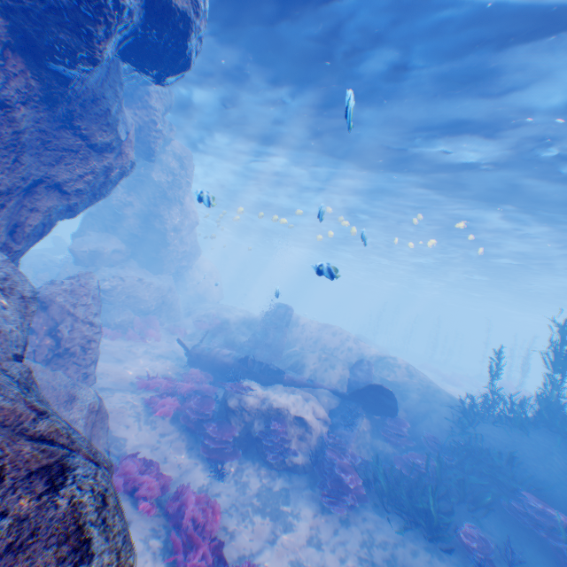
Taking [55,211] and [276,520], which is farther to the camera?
[276,520]

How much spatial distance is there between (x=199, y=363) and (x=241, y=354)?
2.54m

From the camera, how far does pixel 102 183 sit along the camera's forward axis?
8.25m

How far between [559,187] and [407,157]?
7.07 m

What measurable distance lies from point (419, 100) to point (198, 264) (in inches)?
1087

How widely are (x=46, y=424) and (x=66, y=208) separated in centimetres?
703

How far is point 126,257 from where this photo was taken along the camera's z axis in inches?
794

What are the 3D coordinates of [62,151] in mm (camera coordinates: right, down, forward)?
(-5421, -3227, 6953)

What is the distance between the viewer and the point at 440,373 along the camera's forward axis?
106 feet

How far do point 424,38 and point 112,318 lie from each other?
1863 centimetres

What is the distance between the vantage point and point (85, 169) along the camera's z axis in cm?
759

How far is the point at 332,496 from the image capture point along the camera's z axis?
8328mm

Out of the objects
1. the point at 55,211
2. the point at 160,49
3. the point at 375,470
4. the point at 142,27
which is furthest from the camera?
the point at 375,470

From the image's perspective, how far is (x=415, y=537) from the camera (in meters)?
7.80

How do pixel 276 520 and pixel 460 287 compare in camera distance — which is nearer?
pixel 276 520

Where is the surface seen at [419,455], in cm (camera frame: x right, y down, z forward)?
(486, 616, 1013)

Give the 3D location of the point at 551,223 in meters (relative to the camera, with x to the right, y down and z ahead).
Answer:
(16.09, -3.59, 17.02)

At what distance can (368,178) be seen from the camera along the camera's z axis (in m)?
17.4

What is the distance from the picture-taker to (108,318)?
16.5 metres

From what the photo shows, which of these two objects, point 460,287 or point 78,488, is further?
point 460,287

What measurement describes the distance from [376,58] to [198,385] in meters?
14.4

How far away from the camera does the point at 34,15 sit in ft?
15.6

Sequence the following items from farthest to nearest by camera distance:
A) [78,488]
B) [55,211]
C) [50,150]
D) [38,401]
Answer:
1. [55,211]
2. [50,150]
3. [38,401]
4. [78,488]
